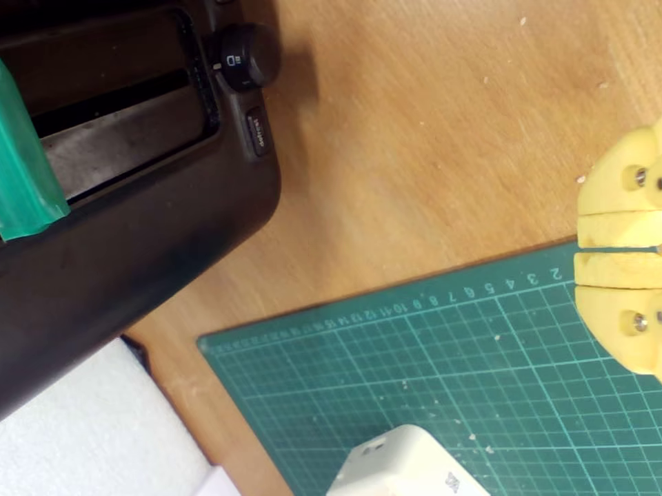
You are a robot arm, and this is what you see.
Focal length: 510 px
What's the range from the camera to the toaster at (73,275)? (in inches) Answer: Estimated at 8.9 in.
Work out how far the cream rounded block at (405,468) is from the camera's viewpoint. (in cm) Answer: Roughly 41.4 cm.
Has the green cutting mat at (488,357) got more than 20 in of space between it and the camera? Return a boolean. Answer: false
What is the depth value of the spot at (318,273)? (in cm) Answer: 43.0 cm.
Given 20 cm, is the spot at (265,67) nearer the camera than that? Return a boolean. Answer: false
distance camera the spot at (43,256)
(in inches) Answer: The spot at (43,256) sits about 8.4 in away.
